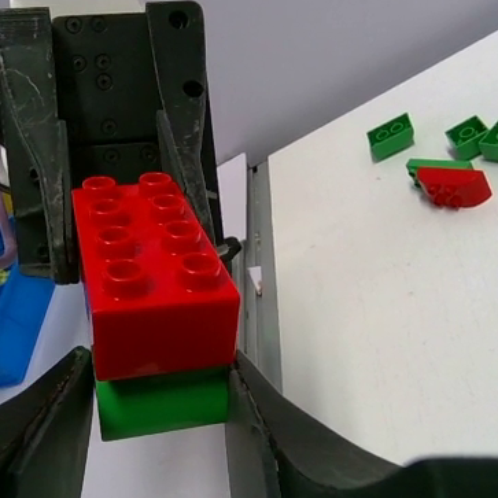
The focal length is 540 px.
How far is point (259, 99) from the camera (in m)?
0.74
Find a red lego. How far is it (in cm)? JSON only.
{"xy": [161, 291], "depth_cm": 11.1}
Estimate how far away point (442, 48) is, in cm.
66.8
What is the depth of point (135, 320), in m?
0.11
